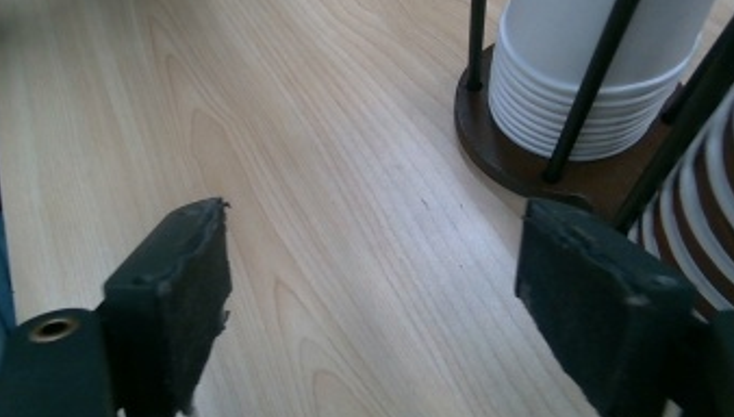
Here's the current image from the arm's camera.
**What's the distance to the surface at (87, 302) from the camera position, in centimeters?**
22.6 cm from the camera.

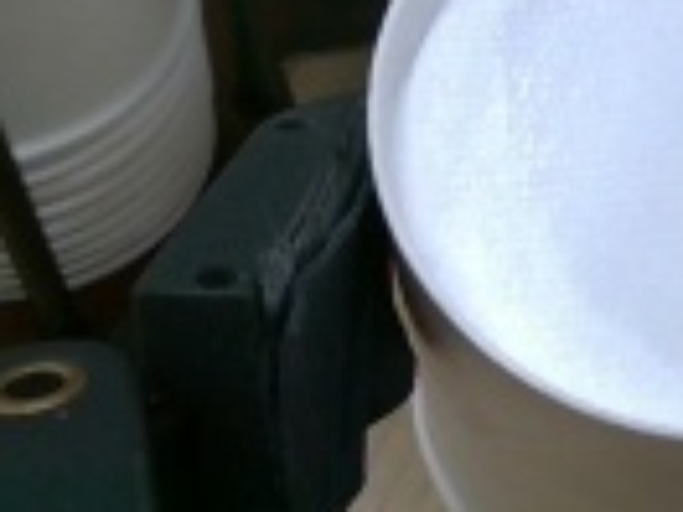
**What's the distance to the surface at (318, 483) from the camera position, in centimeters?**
8.7 cm from the camera.

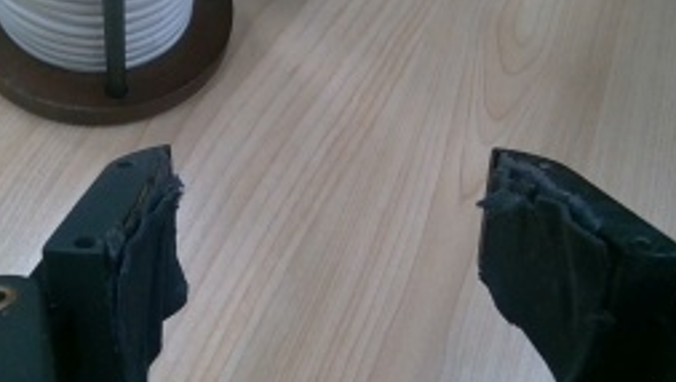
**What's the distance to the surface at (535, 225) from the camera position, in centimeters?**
9.4 cm from the camera.

